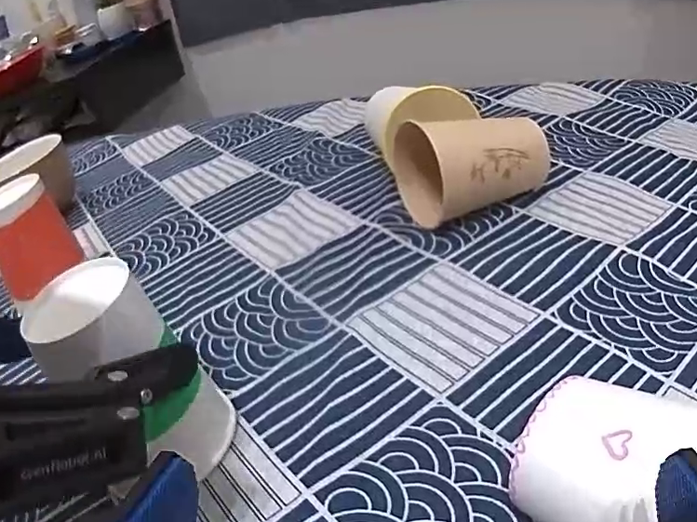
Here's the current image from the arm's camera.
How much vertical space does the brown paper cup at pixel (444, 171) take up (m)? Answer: 0.064 metres
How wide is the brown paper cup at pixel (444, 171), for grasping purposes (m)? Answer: 0.056 metres
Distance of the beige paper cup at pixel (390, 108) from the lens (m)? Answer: 0.393 metres
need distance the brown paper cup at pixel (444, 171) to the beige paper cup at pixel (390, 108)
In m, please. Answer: 0.098 metres
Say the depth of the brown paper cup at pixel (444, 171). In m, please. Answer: 0.326 metres
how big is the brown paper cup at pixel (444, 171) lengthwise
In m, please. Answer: 0.104 metres
